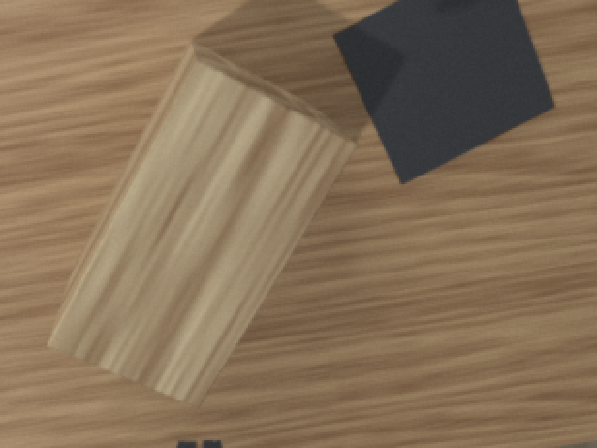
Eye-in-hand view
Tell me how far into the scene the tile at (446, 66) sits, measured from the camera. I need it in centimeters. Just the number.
25.4

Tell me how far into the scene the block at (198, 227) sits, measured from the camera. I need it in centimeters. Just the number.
19.6

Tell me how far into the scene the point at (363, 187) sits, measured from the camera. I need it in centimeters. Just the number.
26.8

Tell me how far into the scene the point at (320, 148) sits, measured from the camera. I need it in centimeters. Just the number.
19.4

